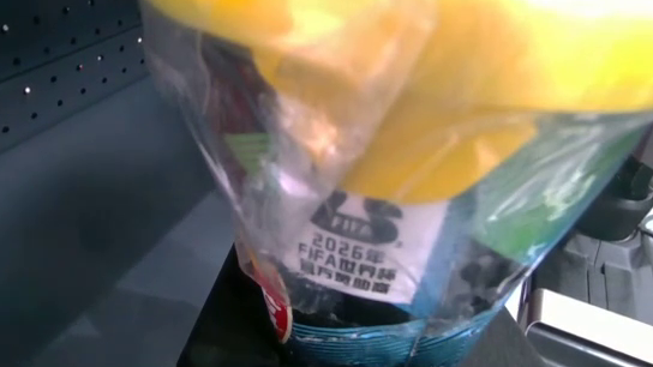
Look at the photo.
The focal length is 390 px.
**Question:** how far away is the point at (7, 292) from the camera in this shot
[cm]
**Answer:** about 24cm

**Question:** Which is closer: the point at (71, 110), the point at (141, 89)?
**Answer:** the point at (71, 110)

**Question:** What's the camera's distance to the point at (64, 35) in cm?
**Answer:** about 31cm

**Question:** How far does the point at (223, 244) lie from the point of view of this shot in cm?
**Answer:** about 31cm

**Question:** Quick check: how far is the point at (7, 292) from the point at (64, 35) in cm?
**Answer:** about 20cm

**Question:** what is distance between the point at (16, 187) and the point at (141, 89)
[cm]
**Answer:** about 16cm

